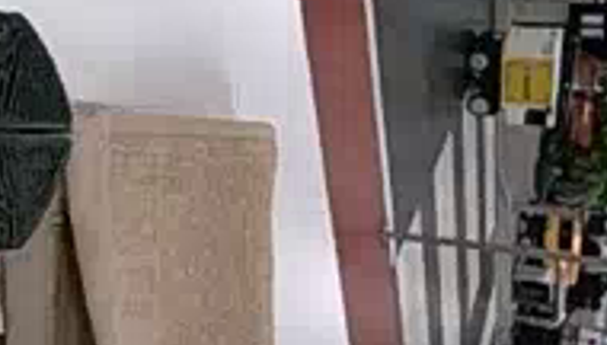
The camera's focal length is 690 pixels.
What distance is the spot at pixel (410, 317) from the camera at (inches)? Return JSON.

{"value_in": 177.2}

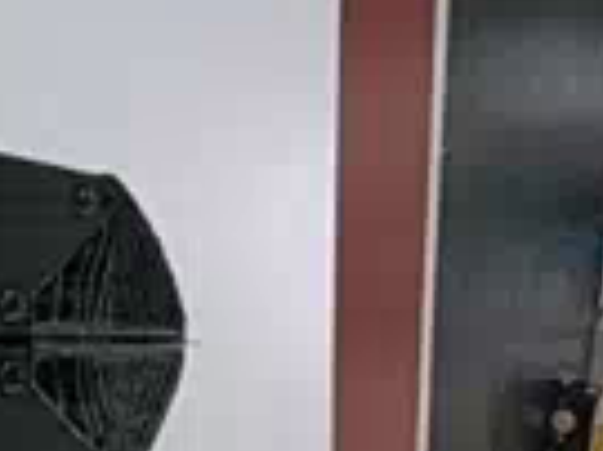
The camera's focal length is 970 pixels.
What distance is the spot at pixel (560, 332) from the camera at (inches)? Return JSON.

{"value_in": 217.2}

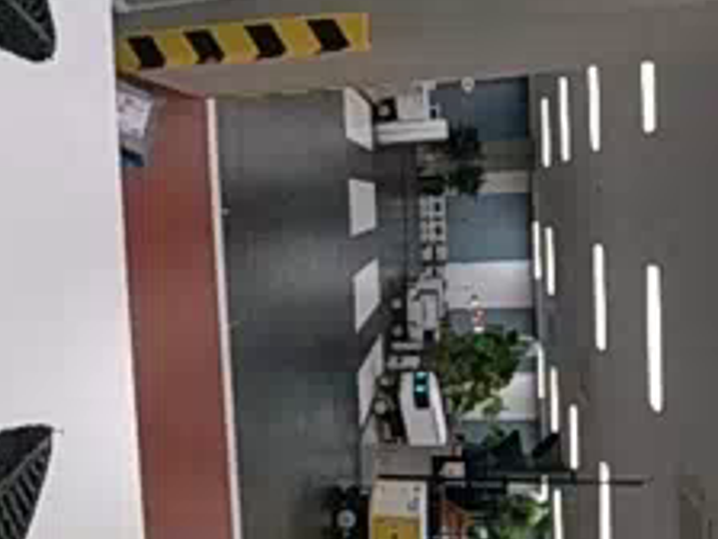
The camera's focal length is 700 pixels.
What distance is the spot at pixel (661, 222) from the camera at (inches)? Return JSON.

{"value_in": 232.7}

